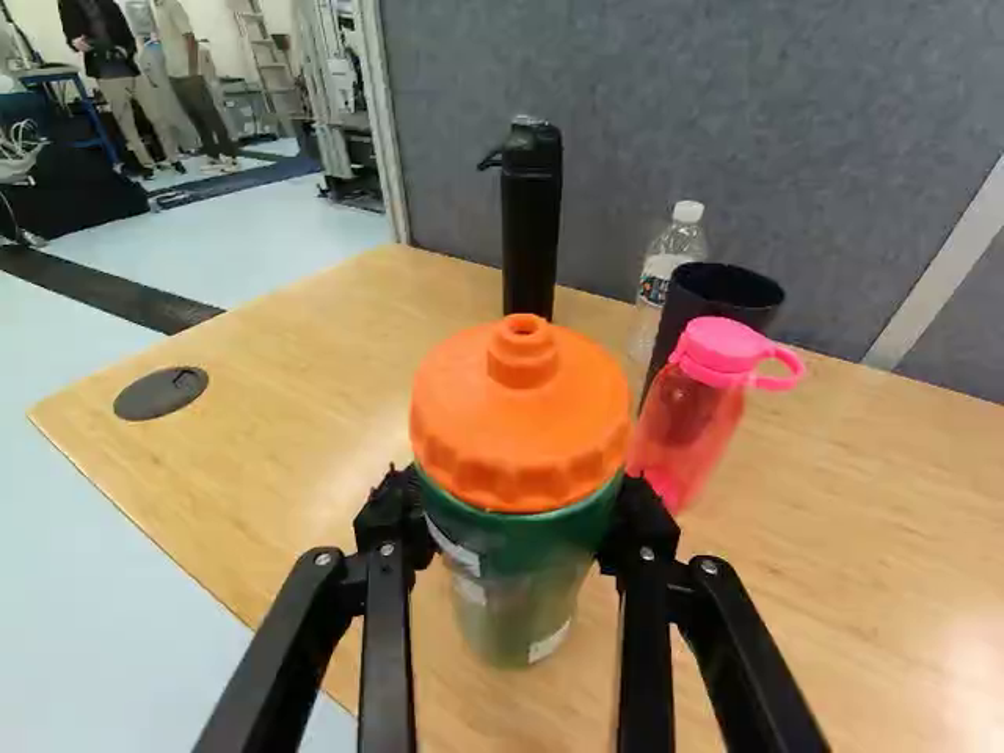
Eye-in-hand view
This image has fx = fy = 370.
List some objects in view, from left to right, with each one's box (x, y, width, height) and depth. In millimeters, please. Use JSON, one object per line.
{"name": "ladder", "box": [227, 0, 79, 136], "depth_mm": 5555}
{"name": "black water bottle", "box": [478, 115, 85, 205], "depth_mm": 397}
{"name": "pink water bottle", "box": [626, 317, 179, 196], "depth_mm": 254}
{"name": "clear plastic bottle", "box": [629, 201, 80, 163], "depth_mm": 389}
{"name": "black cup", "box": [638, 262, 146, 144], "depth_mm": 347}

